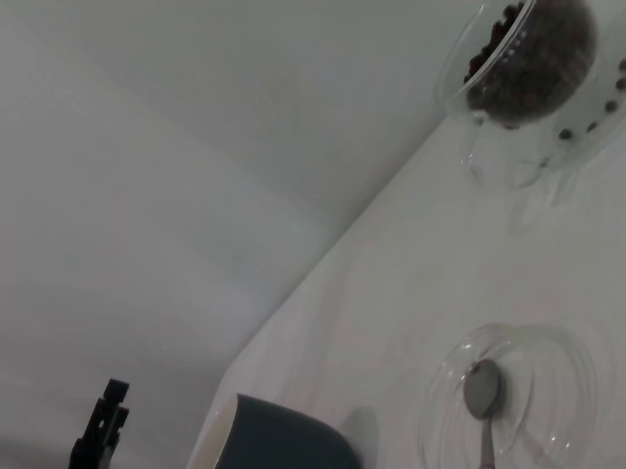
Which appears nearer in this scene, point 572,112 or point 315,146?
point 572,112

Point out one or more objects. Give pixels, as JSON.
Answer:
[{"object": "glass", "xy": [509, 147]}]

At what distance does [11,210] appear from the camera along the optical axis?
847 millimetres

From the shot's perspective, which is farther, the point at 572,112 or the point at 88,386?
the point at 88,386

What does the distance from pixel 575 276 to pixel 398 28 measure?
354mm

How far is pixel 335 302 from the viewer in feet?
2.004

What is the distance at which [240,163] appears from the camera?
2.309ft

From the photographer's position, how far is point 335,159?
67.1 cm

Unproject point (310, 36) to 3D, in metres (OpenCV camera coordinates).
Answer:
(-0.009, -0.194, 0.577)

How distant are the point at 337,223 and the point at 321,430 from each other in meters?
0.383

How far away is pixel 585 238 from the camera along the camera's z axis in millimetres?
281

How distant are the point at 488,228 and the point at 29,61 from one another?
1.796ft

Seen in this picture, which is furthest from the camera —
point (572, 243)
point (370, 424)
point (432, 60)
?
point (432, 60)

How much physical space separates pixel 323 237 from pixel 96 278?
390mm

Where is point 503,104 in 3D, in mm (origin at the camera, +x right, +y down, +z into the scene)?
(93, -67, 303)

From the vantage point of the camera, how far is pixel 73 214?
2.711 ft

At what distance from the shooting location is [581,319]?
256 millimetres

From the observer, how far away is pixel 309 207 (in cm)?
72.9
